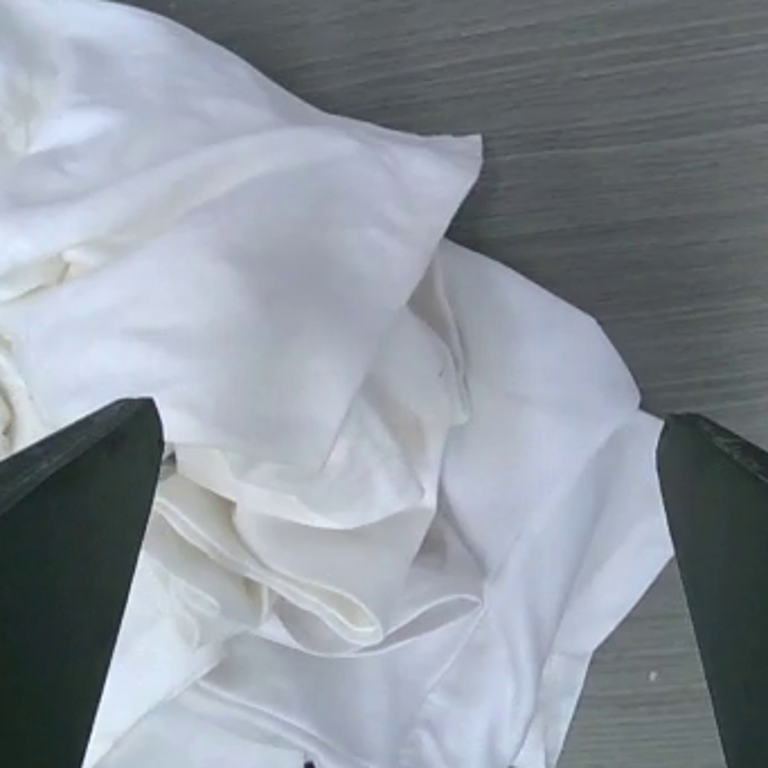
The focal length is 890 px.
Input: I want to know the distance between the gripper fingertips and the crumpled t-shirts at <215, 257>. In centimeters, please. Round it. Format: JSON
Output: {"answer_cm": 11}
